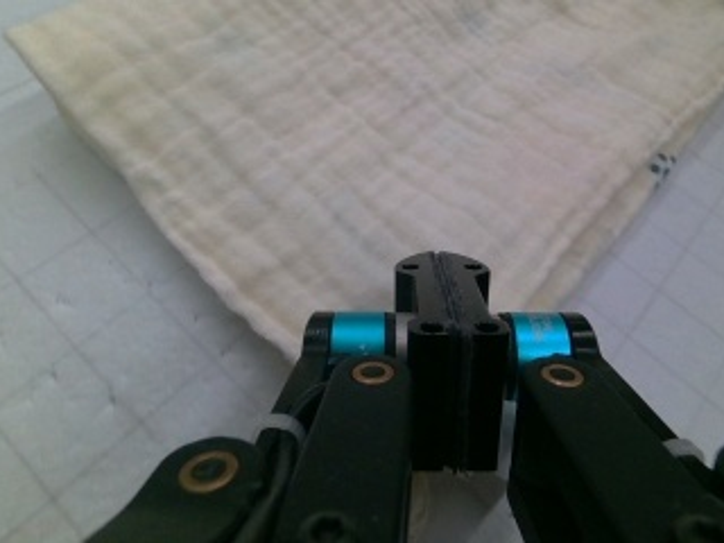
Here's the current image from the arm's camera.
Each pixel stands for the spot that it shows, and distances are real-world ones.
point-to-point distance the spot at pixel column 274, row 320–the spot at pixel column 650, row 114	0.15m.
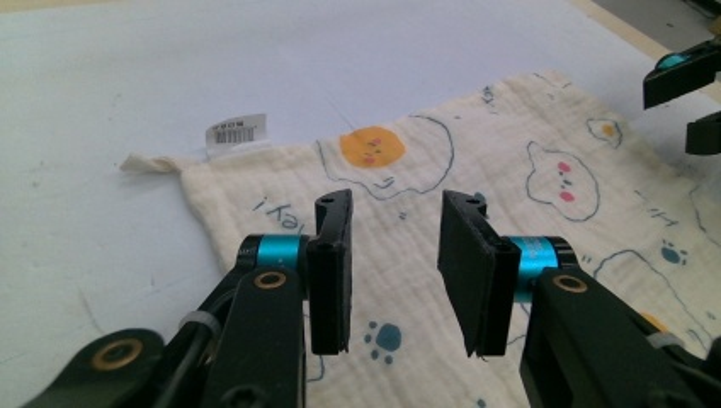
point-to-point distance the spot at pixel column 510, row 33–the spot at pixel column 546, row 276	0.32m.
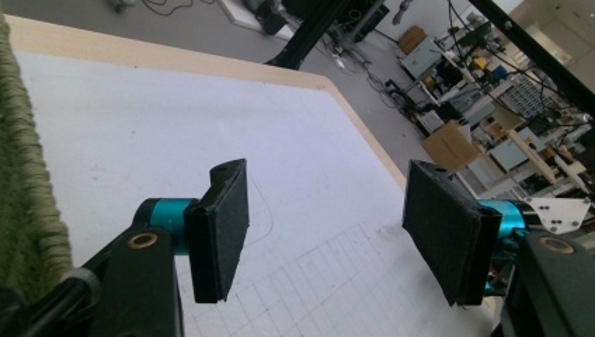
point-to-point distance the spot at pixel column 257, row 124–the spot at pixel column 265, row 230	0.16m.
